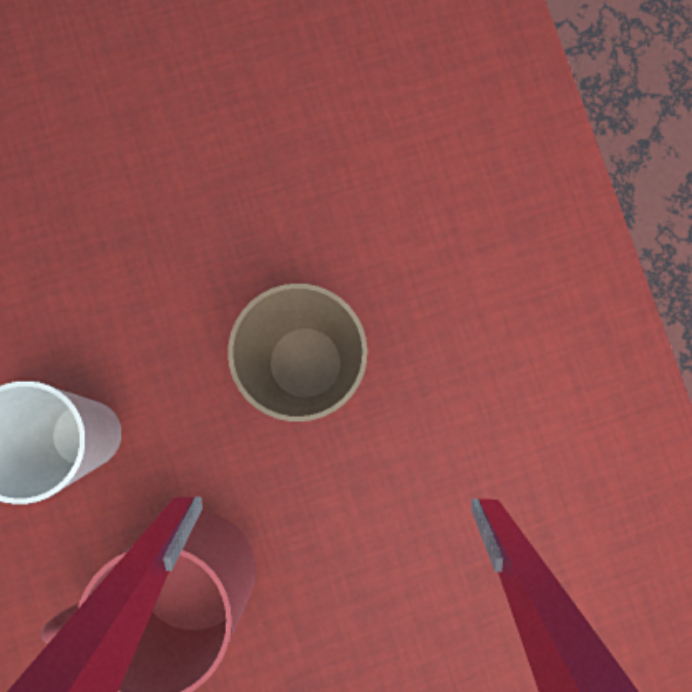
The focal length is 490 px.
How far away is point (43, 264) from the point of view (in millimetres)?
386

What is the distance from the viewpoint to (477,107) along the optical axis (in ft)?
1.35

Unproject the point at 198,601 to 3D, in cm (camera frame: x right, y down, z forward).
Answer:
(-10.9, 18.8, 35.5)

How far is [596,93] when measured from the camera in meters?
1.08

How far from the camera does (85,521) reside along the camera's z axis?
36.3 centimetres

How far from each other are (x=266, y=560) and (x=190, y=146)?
1.066ft

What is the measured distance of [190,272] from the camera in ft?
1.27

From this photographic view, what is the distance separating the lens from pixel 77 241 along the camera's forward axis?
1.275 feet

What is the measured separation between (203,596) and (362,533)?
4.93 inches

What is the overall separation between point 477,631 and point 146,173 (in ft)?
1.43

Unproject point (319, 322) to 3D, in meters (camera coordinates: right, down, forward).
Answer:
(-0.019, -0.016, 0.360)

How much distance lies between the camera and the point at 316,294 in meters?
0.31

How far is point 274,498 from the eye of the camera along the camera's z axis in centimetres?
36.9
